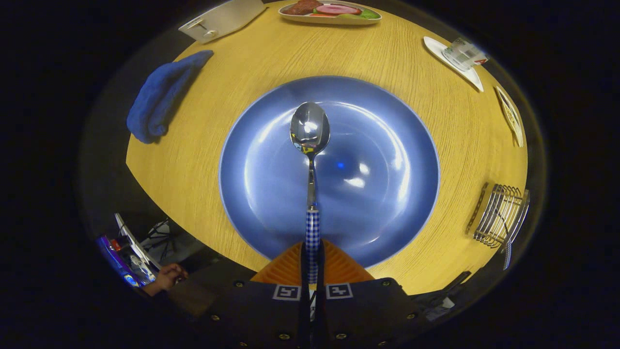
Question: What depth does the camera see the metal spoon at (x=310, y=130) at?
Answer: roughly 13.0 centimeters

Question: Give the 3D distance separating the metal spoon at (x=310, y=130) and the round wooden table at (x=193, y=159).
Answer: roughly 16.2 centimeters

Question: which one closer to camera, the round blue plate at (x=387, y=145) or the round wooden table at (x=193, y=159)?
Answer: the round blue plate

